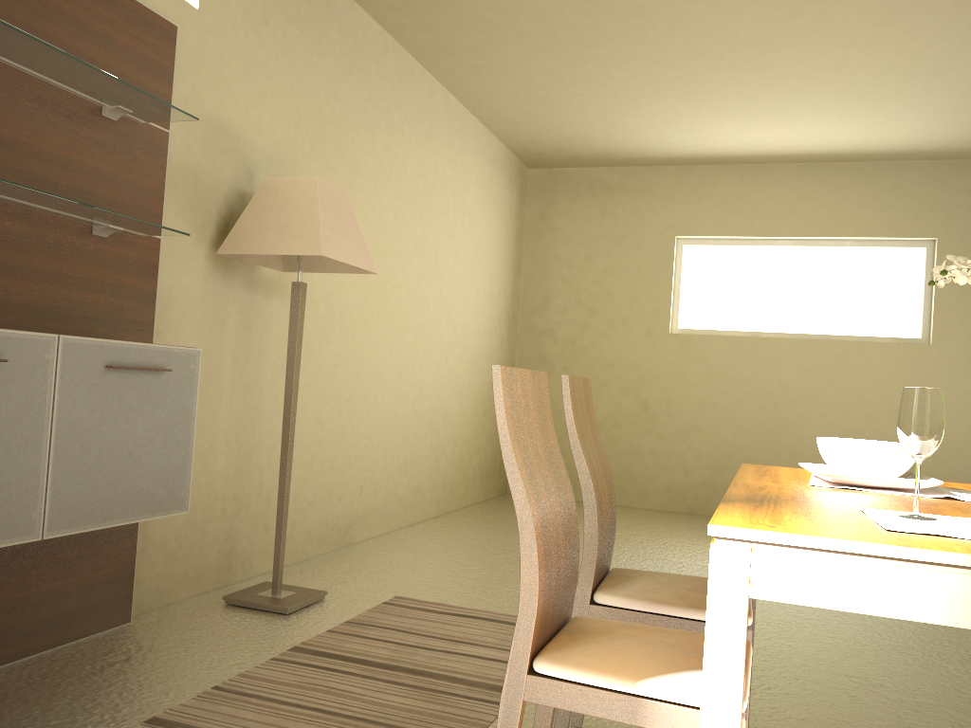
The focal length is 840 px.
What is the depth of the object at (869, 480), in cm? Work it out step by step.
Edges: (800, 466), (942, 484)
Real size ≈ 35.1 cm
Size in the image = √((942 − 800)² + (484 − 466)²) = 143 px
Depth = focal length × real size ÷ size in the image = 840 × 35.1 ÷ 143 = 206.2 cm
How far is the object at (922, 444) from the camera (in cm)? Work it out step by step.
Edges: (920, 386), (920, 519)
Real size ≈ 23.6 cm
Size in the image = 519 − 386 = 133 px
Depth = focal length × real size ÷ size in the image = 840 × 23.6 ÷ 133 = 149.1 cm
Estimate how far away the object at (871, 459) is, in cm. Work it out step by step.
Edges: (820, 453), (914, 461)
Real size ≈ 23.3 cm
Size in the image = √((914 − 820)² + (461 − 453)²) = 94 px
Depth = focal length × real size ÷ size in the image = 840 × 23.3 ÷ 94 = 208.2 cm
